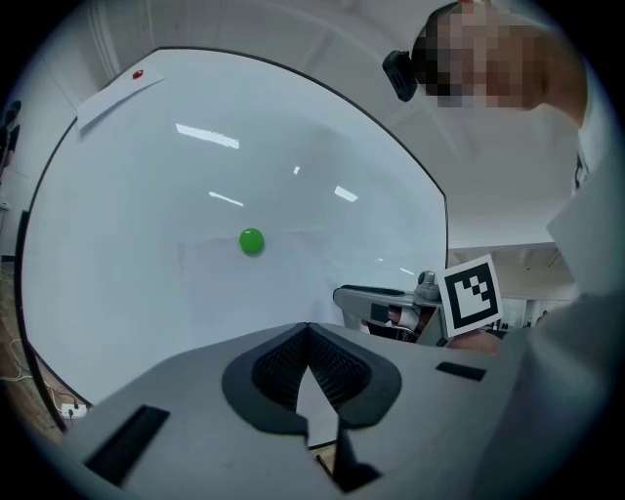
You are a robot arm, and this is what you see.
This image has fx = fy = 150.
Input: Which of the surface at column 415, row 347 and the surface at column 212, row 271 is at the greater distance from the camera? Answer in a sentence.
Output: I think the surface at column 212, row 271.
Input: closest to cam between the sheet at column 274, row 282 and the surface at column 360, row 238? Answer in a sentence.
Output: The sheet at column 274, row 282 is closer to the camera.
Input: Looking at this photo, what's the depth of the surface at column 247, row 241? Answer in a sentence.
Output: It's roughly 17.5 centimetres from the lens.
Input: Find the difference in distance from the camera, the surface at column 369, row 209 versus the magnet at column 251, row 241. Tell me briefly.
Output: About 9.5 centimetres further away.
